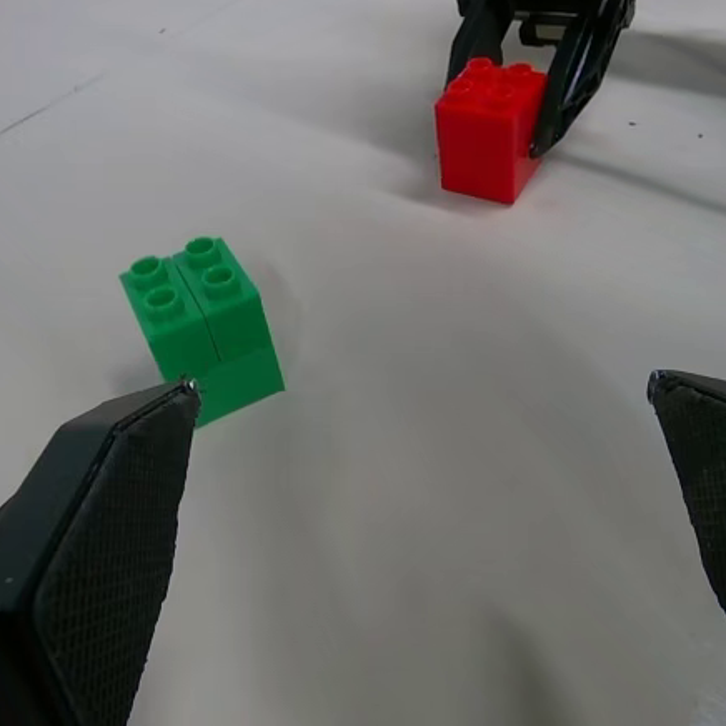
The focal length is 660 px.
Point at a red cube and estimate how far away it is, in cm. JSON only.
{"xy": [488, 107], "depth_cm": 23.0}
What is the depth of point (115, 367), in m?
0.211
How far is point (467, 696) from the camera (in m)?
0.130
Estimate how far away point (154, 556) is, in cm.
8.0
